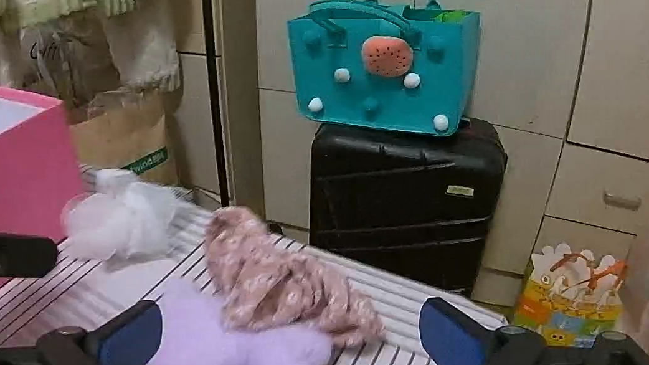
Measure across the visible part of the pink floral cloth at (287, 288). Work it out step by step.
Physical span ≈ 4.6 cm
Endpoints: (260, 329), (311, 255)
Span in the image = sqrt((311 - 260)^2 + (329 - 255)^2) = 90 px
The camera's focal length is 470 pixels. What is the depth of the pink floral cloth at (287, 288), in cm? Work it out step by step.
Depth = focal length * physical span / span in the image = 470 * 4.6 / 90 = 24.0 cm
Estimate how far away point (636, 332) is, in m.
0.76
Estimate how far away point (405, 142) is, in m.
0.76
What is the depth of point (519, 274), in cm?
101.7
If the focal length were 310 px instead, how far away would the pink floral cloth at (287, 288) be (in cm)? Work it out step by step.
Depth = focal length * physical span / span in the image = 310 * 4.6 / 90 = 15.8 cm
